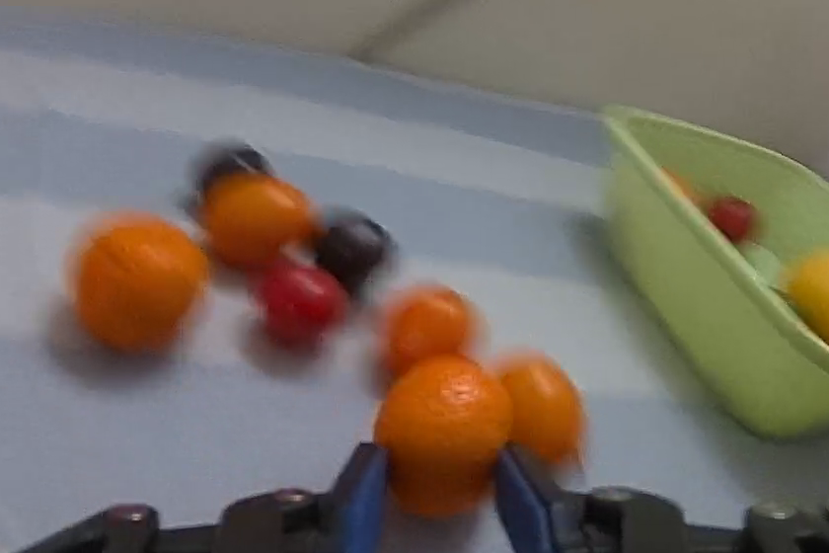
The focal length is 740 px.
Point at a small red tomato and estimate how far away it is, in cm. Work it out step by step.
Position in the image: (299, 299)
Edge pixels: (266, 272), (325, 331)
Span in the image = √((325 − 266)² + (331 − 272)²) = 83 px
Physical span ≈ 2.3 cm
Depth = focal length × physical span ÷ span in the image = 740 × 2.3 ÷ 83 = 20.5 cm
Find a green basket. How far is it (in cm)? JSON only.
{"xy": [777, 375], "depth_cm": 23.5}
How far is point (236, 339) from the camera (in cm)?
20.0
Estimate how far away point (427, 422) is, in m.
0.14
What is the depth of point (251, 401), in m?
0.18
